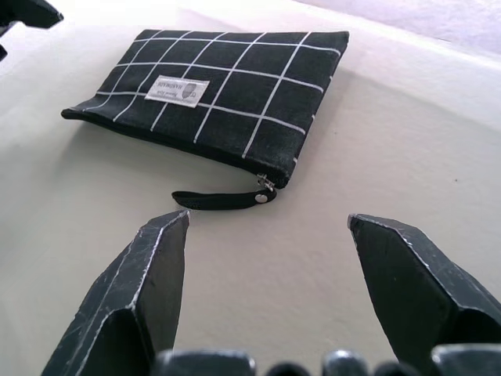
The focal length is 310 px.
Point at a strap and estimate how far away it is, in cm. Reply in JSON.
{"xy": [199, 201], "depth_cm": 19.9}
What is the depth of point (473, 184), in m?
0.161
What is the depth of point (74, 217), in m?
0.232
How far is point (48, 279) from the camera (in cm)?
21.0
